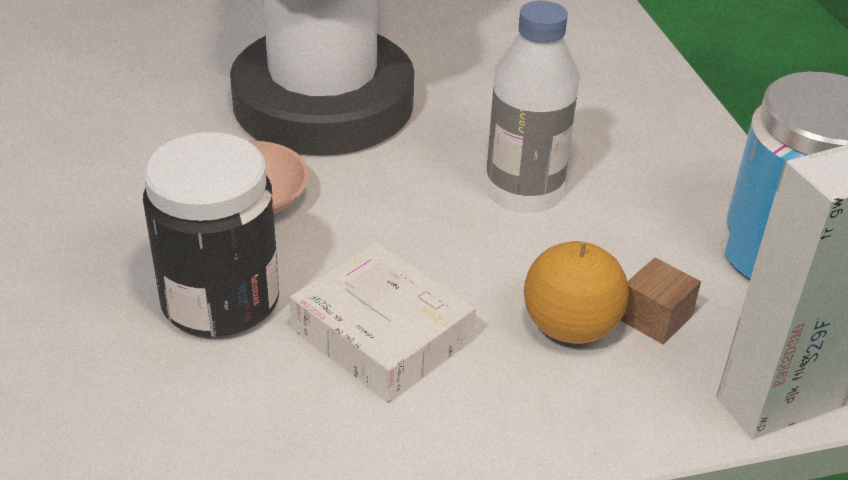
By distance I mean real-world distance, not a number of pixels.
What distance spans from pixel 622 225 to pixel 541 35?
0.149 meters

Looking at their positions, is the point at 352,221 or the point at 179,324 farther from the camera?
the point at 352,221

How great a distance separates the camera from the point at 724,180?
0.804 metres

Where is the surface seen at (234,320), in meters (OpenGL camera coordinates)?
(-0.111, -0.047, -0.656)

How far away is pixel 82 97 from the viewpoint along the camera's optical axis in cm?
86.2

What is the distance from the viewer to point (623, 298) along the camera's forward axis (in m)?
0.649

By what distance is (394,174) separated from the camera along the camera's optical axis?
2.618 ft

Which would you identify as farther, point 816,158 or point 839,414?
point 839,414

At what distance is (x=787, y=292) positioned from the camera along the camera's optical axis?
21.99 inches

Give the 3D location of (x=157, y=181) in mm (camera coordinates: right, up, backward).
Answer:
(-146, 32, -612)

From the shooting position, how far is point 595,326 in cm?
64.4

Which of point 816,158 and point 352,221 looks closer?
point 816,158

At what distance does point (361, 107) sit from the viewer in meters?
0.800

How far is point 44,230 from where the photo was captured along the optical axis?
0.739m

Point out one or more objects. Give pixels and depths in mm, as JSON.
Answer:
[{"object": "bottle", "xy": [532, 113], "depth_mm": 716}, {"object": "box", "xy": [382, 320], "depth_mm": 644}]

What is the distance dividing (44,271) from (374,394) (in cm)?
23.4

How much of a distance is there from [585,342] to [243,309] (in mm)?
202

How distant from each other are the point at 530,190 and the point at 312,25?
18.9 cm
